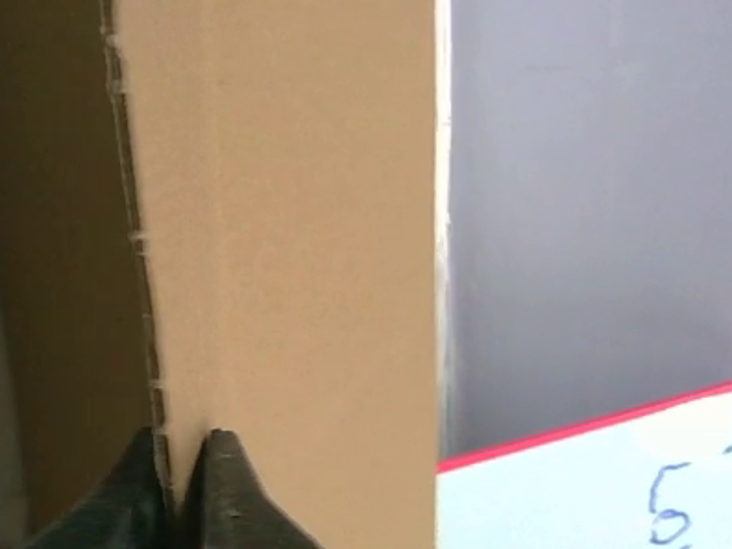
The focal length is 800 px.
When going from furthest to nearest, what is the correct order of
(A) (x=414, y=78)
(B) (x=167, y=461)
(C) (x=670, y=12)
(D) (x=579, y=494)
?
(C) (x=670, y=12) → (D) (x=579, y=494) → (A) (x=414, y=78) → (B) (x=167, y=461)

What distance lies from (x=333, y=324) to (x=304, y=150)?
1.99 inches

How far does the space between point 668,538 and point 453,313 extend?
228mm

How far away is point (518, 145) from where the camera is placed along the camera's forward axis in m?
0.63

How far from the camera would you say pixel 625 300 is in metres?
0.64

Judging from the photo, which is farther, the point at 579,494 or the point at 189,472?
the point at 579,494

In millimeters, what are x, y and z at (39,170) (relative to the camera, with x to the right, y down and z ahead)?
(-71, -23, 166)

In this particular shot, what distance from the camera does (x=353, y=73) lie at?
232mm

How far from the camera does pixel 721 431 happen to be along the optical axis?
0.56 metres

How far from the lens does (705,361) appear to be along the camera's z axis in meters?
0.64

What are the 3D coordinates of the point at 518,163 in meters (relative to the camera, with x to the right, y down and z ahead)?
(0.109, -0.081, 0.637)

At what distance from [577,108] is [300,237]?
45.2 cm

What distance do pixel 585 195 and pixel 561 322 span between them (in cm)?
10.1

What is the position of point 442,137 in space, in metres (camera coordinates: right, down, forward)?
(0.054, -0.103, 0.641)

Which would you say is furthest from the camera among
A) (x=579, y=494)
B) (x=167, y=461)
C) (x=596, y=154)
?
(x=596, y=154)

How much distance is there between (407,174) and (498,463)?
27.1 cm

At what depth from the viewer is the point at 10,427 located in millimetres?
184

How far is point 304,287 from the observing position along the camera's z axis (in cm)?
21.0

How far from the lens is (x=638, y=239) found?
0.63 meters

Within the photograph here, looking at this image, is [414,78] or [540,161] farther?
[540,161]

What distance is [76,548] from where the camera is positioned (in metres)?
0.08

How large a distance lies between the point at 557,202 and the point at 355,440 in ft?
1.40

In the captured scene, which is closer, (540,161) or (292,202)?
(292,202)
